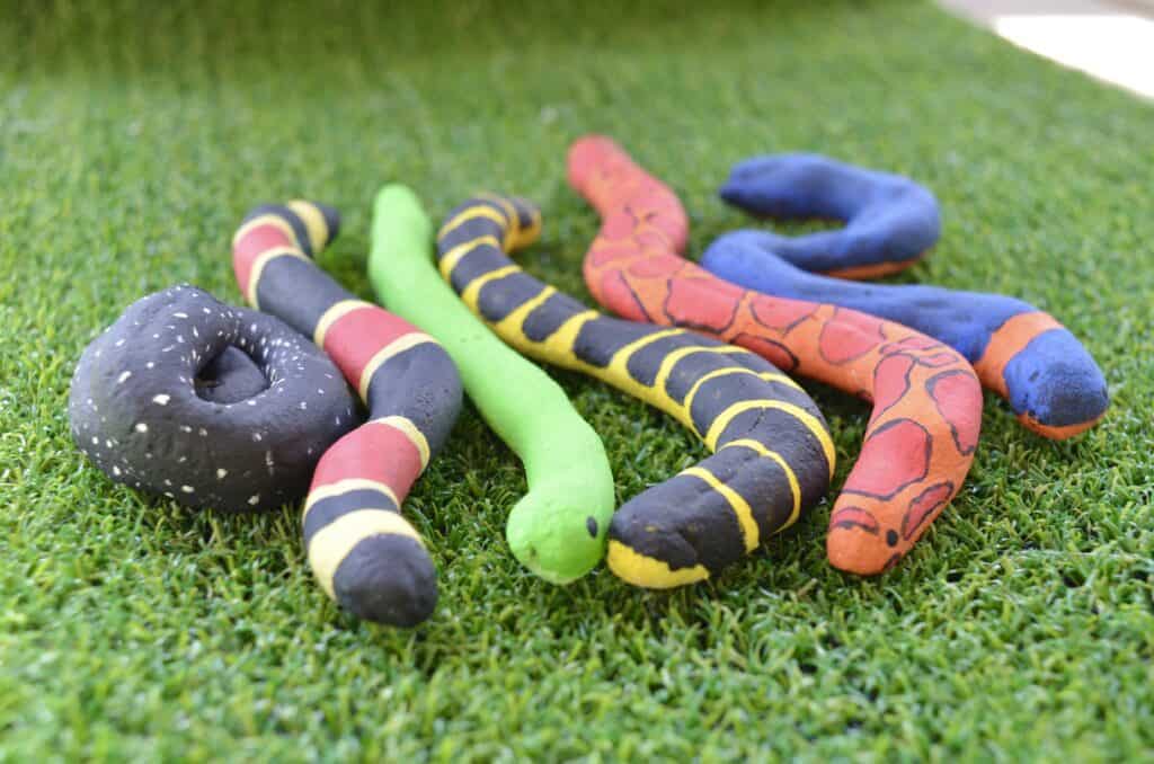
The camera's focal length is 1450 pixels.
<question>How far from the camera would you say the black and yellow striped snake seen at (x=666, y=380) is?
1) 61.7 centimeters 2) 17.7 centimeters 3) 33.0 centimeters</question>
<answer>3</answer>
